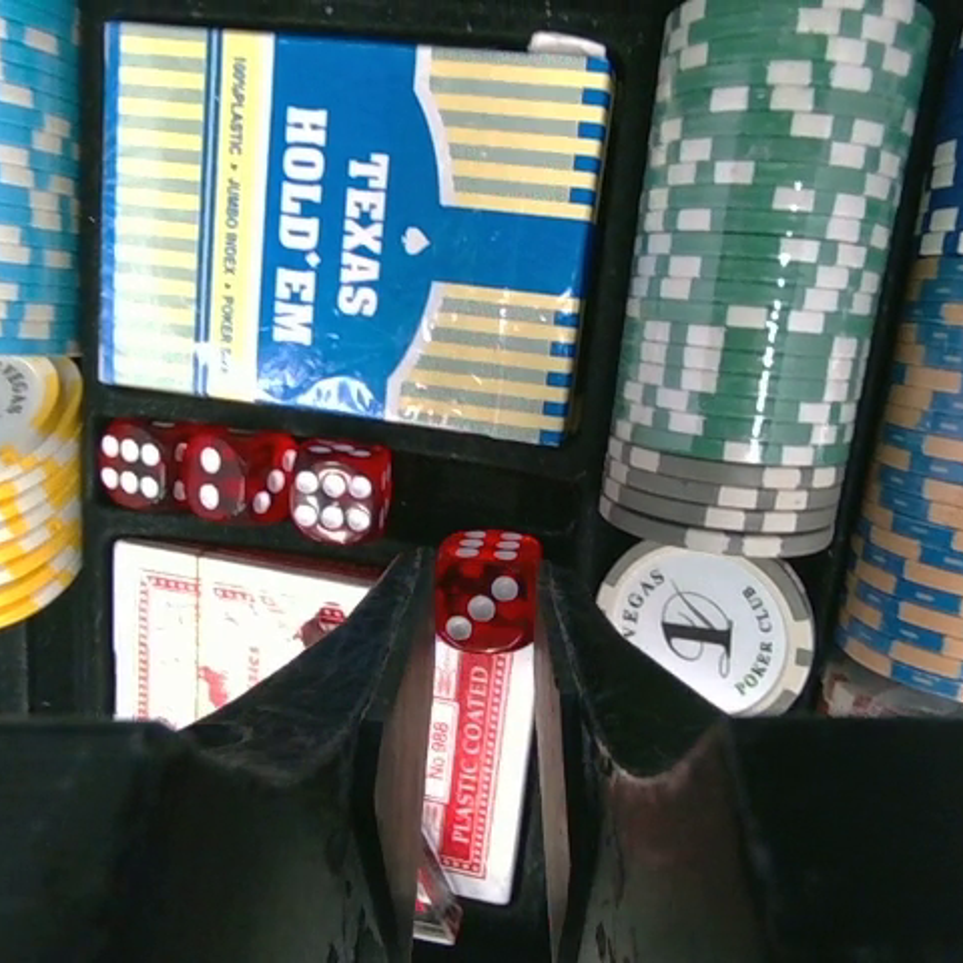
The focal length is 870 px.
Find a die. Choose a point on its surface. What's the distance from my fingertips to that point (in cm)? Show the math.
Where the fingertips would meet: pixel (482, 582), depth ≈ 14.9 cm
Die: pixel (486, 560), depth ≈ 14.6 cm
Forward = object depth - fingertip depth = 14.6 - 14.9 = -0.3 cm
Right of the fingertips ≈ 0.1 cm
Down from the fingertips ≈ -0.4 cm
Straight-line distance = √(forward² + right² + down²) = √((-0.3)² + 0.1² + (-0.4)²) = 0.5 cm
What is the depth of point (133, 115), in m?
0.155
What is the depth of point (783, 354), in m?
0.127
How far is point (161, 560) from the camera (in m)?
0.176
